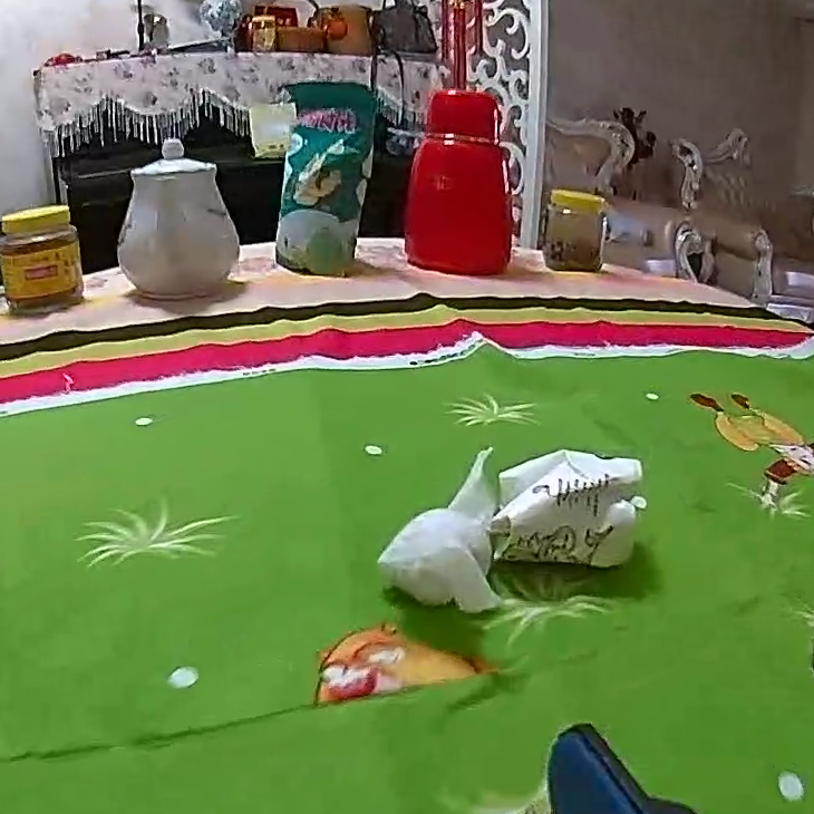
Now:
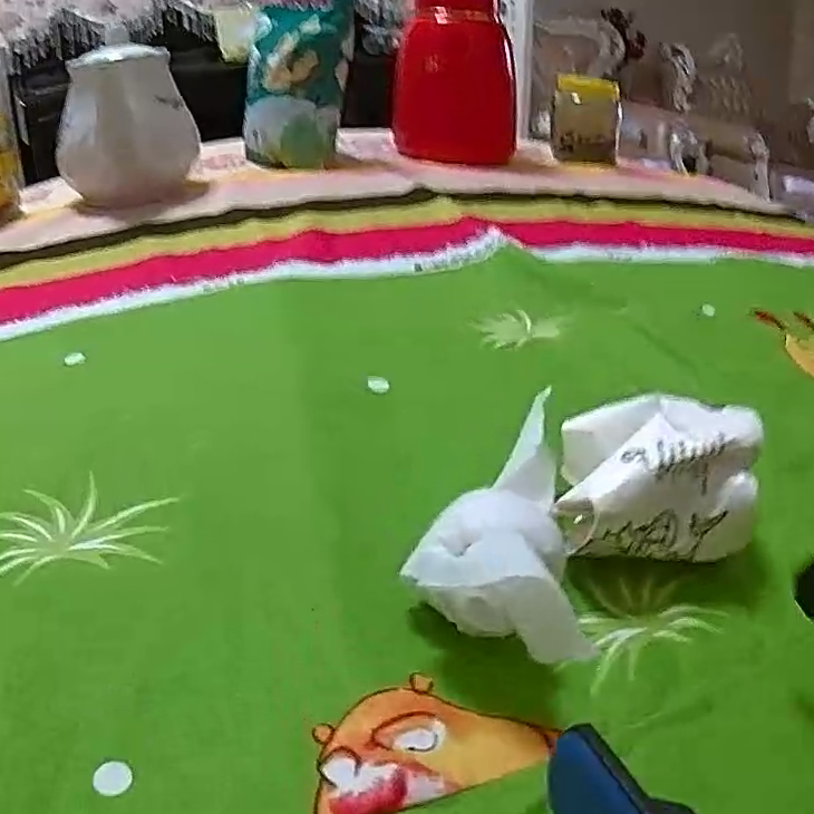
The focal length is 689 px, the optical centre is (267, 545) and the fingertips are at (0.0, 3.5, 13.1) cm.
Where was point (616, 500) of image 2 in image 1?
[526, 517]
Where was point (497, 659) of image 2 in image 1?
[442, 618]
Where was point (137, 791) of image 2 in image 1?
[199, 684]
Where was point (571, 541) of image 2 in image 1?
[497, 548]
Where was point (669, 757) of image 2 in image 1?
[560, 684]
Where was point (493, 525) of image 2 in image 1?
[435, 527]
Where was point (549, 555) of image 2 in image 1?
[476, 552]
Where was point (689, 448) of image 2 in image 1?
[581, 483]
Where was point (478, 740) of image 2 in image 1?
[427, 661]
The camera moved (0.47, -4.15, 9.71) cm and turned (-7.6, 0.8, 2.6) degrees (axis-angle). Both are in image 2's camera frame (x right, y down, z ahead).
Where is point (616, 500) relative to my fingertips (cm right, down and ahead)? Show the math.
Same point in image 1: (526, 517)
Lens distortion: too large to triangulate
Depth: about 18.2 cm
Right of the camera: about 10.1 cm
Down from the camera: about -1.3 cm
Offset = (right, down, depth) - fingertips = (10.1, -1.3, 18.2) - (0.0, 3.5, 13.1) = (10.1, -4.8, 5.1) cm
Between the fingers? no
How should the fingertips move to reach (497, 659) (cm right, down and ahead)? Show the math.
Same point in image 1: (442, 618)
Lens distortion: small
Corrected for the turn = (442, 618) rotated by (7.6, -0.8, -2.6) degrees = (432, 519)
Shift in y = 519 - 659 = -140 px
Pixels from centre = 519 - 545 = -26 px
Depth = (focal length * move down - pixels from centre * move ahead) / shift = (689 * (-4.15) - (-26) * 9.71) / (-140) = (-2859.35 - (-252.46)) / (-140) = -2606.89 / (-140) = 18.6 cm
Right of the camera: about 6.5 cm
Down from the camera: about 3.2 cm
Offset = (right, down, depth) - fingertips = (6.5, 3.2, 18.6) - (0.0, 3.5, 13.1) = (6.5, -0.3, 5.5) cm
Between the fingers? no
